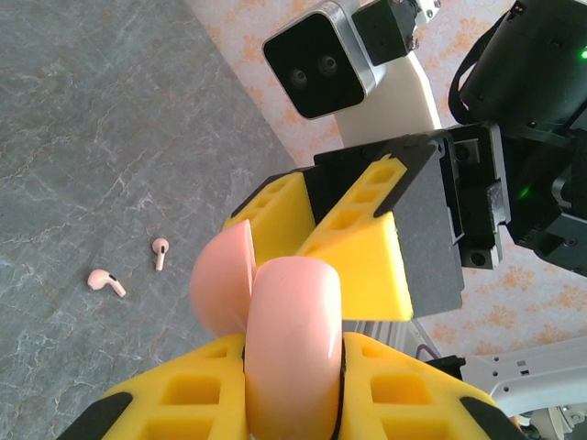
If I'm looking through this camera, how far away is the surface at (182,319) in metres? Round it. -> 0.34
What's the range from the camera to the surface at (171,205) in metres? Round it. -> 0.39
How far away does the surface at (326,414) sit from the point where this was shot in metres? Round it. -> 0.07
